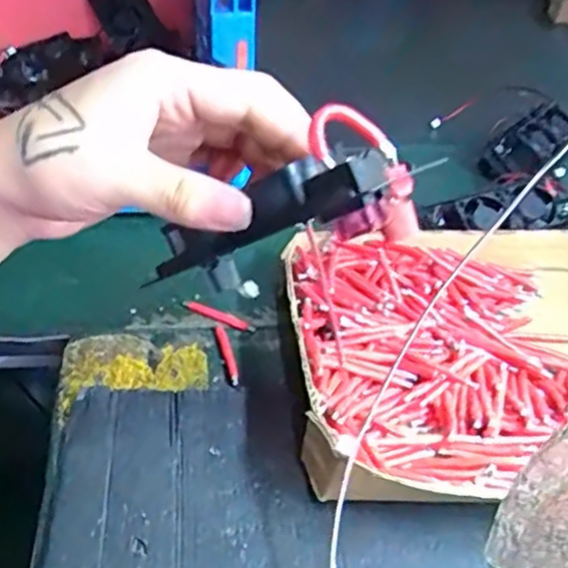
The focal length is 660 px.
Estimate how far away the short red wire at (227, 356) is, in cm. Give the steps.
Edge pixels: (217, 325), (237, 386)
Physical size ~ 4.2 cm
Size in the image = sqrt((237 - 217)**2 + (386 - 325)**2) = 64 px
Distance = focal length * physical size / size in the image = 660 * 4.2 / 64 = 43.3 cm
